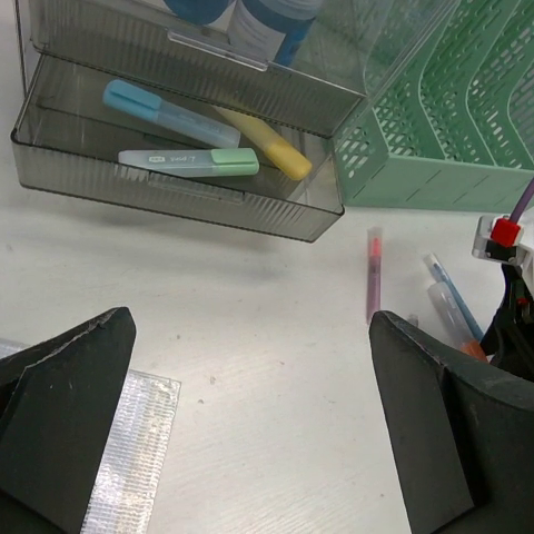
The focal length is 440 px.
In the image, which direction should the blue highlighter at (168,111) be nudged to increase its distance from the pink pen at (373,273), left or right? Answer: left
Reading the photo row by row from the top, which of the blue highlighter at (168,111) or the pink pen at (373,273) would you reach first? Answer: the blue highlighter
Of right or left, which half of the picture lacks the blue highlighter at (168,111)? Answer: right
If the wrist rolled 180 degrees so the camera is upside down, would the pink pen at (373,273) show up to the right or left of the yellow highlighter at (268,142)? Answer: left
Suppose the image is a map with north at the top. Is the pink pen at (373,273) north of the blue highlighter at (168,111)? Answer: no
